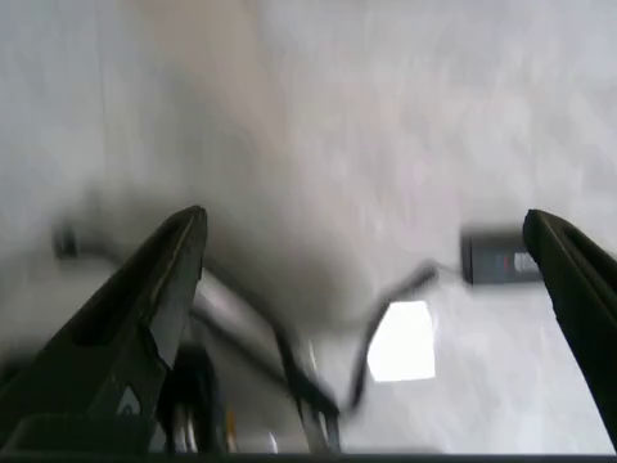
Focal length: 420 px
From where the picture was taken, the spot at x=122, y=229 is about 83 cm away.
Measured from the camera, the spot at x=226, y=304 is 59 cm away.
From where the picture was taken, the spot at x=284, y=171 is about 81 cm away.
